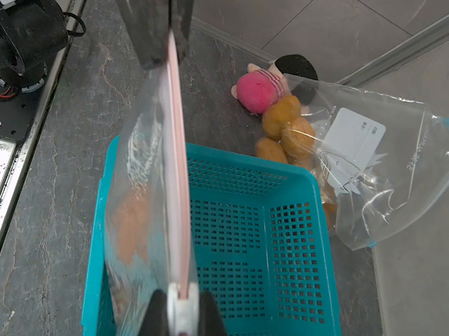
hey, in this photo is the bag near (x=389, y=153) on the left or right side of the pink plush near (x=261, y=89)? Answer: Right.
The pink plush wider than 4 cm? Answer: Yes.
Which direction on screen, down or up, brings the pink plush to the bag near (x=389, y=153)? Answer: Down.
